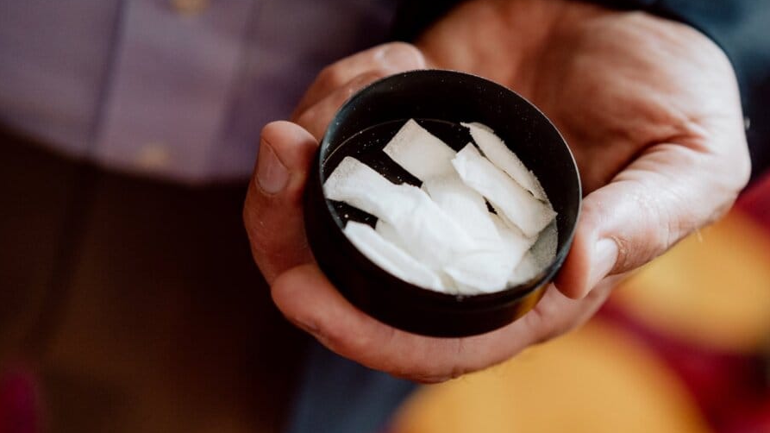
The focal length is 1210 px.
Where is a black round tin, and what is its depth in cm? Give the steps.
Location: (442, 122)
Edges: (384, 322), (479, 78)
Size in pixels = √((479 - 384)² + (322 - 78)²) = 262 px
True size ≈ 6.5 cm
Distance = focal length × true size / size in pixels = 1210 × 6.5 / 262 = 30.0 cm
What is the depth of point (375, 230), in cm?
28.9
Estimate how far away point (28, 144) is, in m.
0.437
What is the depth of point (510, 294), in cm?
27.4
